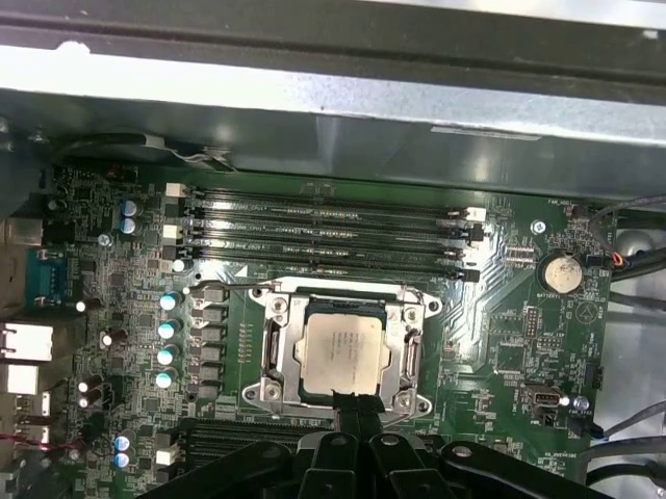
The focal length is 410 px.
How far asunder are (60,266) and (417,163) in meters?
0.192

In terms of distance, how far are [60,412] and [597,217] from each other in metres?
0.310

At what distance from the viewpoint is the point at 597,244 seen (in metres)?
0.225

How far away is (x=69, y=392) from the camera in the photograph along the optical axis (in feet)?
0.736

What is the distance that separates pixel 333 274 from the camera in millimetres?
223

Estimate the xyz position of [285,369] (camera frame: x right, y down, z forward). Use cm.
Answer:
(-2.4, 6.1, 21.9)

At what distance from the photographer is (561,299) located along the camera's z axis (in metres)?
0.227

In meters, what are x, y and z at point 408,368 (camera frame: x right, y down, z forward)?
(0.041, 0.061, 0.221)

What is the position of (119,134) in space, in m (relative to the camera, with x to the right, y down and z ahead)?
(-0.084, -0.048, 0.162)

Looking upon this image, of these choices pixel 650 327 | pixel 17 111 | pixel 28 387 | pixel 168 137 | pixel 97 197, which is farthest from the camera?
pixel 650 327

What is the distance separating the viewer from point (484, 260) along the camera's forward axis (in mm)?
224

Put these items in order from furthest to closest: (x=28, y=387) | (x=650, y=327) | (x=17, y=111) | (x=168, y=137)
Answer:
(x=650, y=327), (x=28, y=387), (x=168, y=137), (x=17, y=111)

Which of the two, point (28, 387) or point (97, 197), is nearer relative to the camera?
point (28, 387)

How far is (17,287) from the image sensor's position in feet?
0.665

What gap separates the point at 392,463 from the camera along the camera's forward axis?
10.3 centimetres

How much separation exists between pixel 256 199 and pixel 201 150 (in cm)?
4.0

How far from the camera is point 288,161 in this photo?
190 mm

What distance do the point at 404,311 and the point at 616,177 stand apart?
11.2cm

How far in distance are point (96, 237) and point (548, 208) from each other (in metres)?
0.246

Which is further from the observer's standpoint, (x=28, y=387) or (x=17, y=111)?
(x=28, y=387)

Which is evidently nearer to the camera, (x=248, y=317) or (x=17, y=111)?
(x=17, y=111)

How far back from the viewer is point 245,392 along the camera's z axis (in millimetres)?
226

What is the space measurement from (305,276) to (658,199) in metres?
0.167
